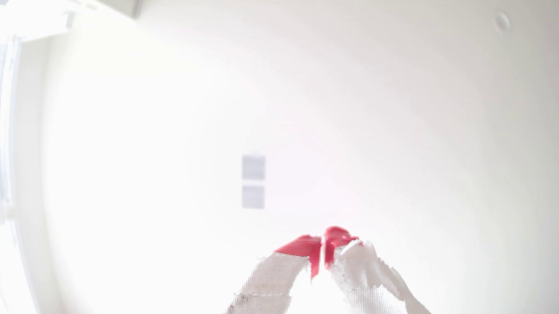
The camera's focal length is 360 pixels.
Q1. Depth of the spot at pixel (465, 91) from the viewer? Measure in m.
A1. Around 0.73 metres.

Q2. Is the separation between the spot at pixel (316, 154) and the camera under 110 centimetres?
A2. Yes.

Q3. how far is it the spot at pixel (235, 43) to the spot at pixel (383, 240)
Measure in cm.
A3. It's about 57 centimetres.

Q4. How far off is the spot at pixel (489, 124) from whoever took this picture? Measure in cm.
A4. Approximately 73 centimetres.

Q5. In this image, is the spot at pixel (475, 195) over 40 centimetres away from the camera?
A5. Yes.

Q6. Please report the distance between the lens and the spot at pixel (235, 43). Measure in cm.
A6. Roughly 78 centimetres from the viewpoint.

